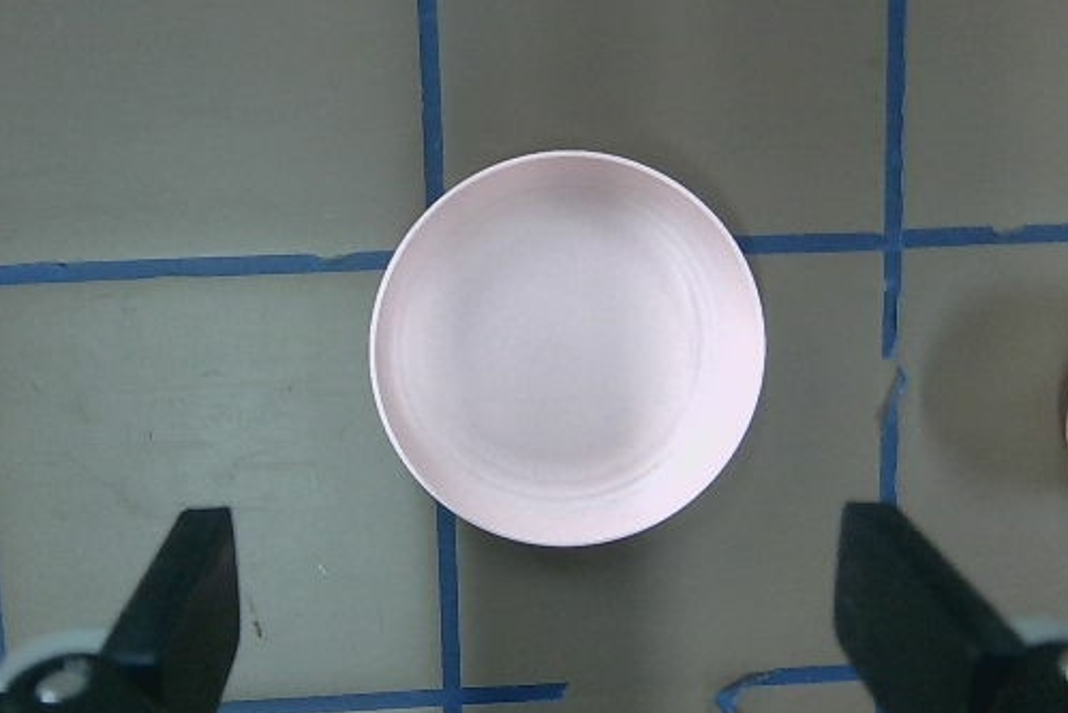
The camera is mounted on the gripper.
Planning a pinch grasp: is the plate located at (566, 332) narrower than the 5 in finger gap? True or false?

false

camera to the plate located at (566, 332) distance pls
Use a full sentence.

Looking through the camera, the plate located at (566, 332) is about 522 mm away.

